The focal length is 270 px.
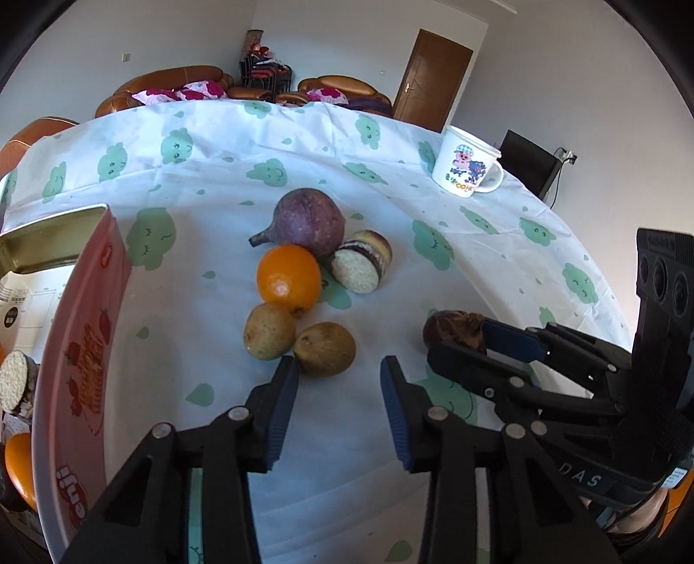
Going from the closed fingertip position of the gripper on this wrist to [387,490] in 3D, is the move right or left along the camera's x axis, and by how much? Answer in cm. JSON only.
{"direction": "right", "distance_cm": 2.2}

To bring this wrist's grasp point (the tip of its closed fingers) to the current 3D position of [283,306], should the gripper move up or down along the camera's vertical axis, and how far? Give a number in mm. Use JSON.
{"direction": "up", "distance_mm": 30}

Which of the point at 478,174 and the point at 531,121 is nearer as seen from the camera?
the point at 478,174

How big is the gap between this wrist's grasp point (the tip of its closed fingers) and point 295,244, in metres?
0.073

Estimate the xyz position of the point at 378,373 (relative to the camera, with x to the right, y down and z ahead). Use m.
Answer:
(0.021, 0.041, 0.137)

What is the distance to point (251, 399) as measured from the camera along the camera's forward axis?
87mm

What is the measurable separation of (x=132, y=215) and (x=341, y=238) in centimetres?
17.7

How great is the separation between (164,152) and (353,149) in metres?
0.265

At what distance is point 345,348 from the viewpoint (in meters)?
0.119

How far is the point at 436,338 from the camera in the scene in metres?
0.132

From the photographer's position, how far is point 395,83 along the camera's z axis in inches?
118.04

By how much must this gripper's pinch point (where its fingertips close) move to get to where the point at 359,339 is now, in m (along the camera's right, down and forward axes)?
(0.012, -0.010, 0.018)

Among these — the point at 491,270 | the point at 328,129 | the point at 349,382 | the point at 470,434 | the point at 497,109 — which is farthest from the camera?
the point at 497,109

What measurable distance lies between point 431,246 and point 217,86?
3337 mm

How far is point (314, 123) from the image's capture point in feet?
1.029

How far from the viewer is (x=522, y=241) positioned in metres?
0.315

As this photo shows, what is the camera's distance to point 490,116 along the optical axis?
7.579 ft

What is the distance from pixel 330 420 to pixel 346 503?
0.134 ft

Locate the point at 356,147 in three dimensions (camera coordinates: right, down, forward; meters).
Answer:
(0.025, -0.223, 0.352)

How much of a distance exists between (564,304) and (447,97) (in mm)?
4408

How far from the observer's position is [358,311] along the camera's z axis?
0.163 metres

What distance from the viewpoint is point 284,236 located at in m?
0.153

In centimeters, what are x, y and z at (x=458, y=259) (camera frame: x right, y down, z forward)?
(10.9, -3.4, 22.5)

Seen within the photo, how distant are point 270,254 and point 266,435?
94 millimetres

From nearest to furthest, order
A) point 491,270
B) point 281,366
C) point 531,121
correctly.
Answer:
point 281,366 < point 491,270 < point 531,121

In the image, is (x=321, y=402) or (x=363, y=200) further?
(x=363, y=200)

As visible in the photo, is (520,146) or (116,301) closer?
(116,301)
